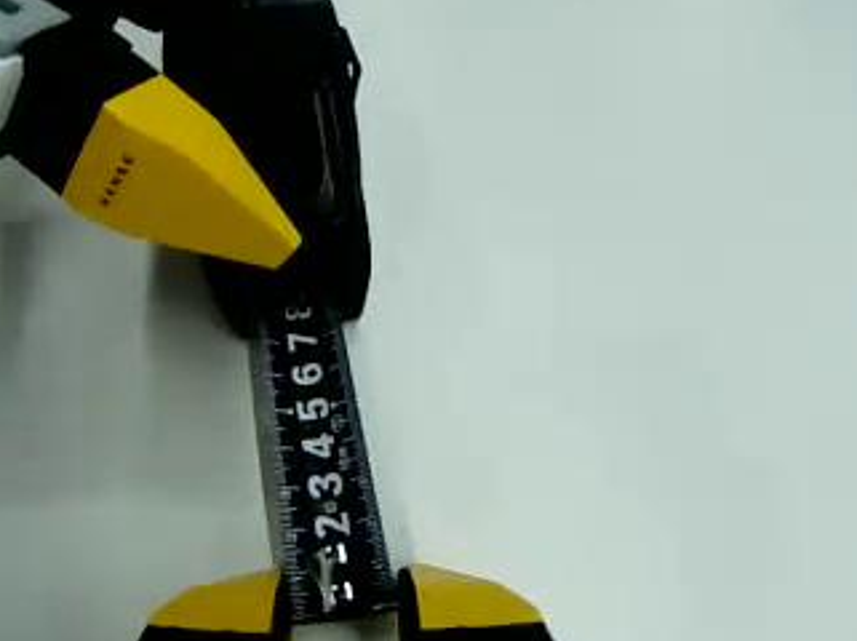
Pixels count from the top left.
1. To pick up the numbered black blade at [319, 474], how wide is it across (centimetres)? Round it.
2 centimetres
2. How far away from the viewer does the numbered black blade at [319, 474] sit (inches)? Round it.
5 inches from the camera.
